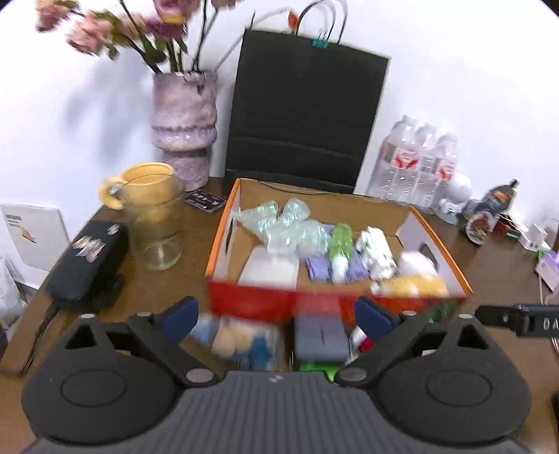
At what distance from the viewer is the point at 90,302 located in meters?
0.229

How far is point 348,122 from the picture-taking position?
418 millimetres

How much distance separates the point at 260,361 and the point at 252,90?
1.300 feet

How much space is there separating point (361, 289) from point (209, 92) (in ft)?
1.338

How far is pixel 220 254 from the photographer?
0.287m

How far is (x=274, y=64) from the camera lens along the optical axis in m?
0.363

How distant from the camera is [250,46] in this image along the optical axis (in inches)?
13.57

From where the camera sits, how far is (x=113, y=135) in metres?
0.513

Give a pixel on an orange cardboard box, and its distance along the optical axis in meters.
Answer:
(223, 231), 0.305 meters

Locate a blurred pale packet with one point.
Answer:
(237, 340)

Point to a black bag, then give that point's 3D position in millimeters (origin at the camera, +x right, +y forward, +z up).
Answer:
(304, 115), at (44, 415, 207)

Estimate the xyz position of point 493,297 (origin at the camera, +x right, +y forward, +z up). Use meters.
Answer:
(0.425, 0.375, -0.120)

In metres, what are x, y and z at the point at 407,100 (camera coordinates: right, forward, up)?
(0.293, 0.483, 0.309)

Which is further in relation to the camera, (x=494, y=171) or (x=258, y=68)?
(x=494, y=171)

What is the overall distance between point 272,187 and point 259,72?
198 mm

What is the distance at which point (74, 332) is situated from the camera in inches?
2.64

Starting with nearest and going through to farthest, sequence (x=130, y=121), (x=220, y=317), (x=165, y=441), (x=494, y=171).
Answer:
(x=165, y=441), (x=220, y=317), (x=130, y=121), (x=494, y=171)

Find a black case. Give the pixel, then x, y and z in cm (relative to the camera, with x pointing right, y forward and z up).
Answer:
(87, 262), at (-22.9, 25.3, -3.2)

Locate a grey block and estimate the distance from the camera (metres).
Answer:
(319, 337), 0.248 metres

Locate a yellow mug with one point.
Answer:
(146,178)

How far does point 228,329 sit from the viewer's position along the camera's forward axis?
254 millimetres

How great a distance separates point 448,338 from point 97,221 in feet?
1.329

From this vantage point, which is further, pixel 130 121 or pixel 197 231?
pixel 130 121
